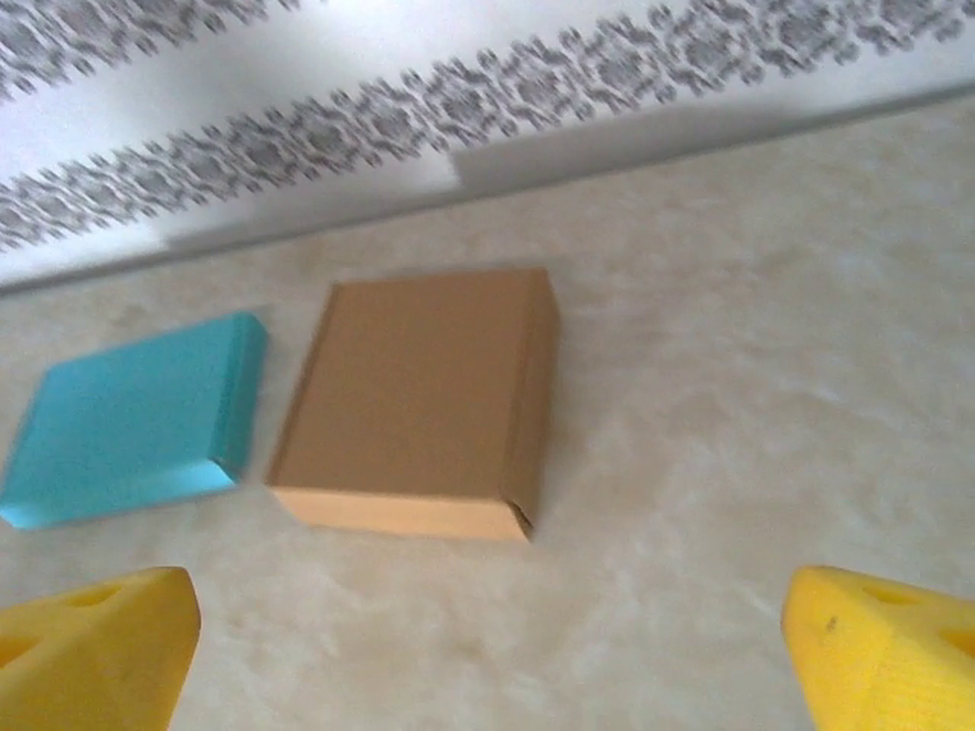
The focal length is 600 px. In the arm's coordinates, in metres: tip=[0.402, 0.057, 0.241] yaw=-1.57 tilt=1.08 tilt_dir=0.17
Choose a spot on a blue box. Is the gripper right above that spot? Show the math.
Blue box: pixel (137, 425)
Where the gripper would land: (638, 720)
Offset right in the picture: about -0.329 m
Offset up in the picture: about 0.192 m
Picture right, in the arm's axes = (cos(yaw), sin(yaw)) = (cos(-1.57), sin(-1.57)) = (0.001, -1.000)
Picture up, in the arm's axes = (-sin(yaw), cos(yaw)) = (1.000, 0.001)
Move = offset right * picture right + offset up * picture up = -0.329 * (0.001, -1.000) + 0.192 * (1.000, 0.001) = (0.192, 0.329) m
New position = tip + move = (0.402, 0.057) + (0.192, 0.329) = (0.594, 0.386) m
Length of the move = sqrt(0.192^2 + 0.329^2) = 0.381 m
Lined up (within 0.02 m)? 0.381 >= 0.02, so no
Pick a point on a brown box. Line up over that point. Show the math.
Brown box: pixel (415, 433)
Where the gripper would land: (638, 720)
Offset right in the picture: about -0.098 m
Offset up in the picture: about 0.139 m
Picture right, in the arm's axes = (cos(yaw), sin(yaw)) = (cos(-1.57), sin(-1.57)) = (0.001, -1.000)
Picture up, in the arm's axes = (-sin(yaw), cos(yaw)) = (1.000, 0.001)
Move = offset right * picture right + offset up * picture up = -0.098 * (0.001, -1.000) + 0.139 * (1.000, 0.001) = (0.139, 0.098) m
New position = tip + move = (0.402, 0.057) + (0.139, 0.098) = (0.541, 0.155) m
Length of the move = sqrt(0.139^2 + 0.098^2) = 0.170 m
Already lined up (within 0.02 m)? 0.170 >= 0.02, so no
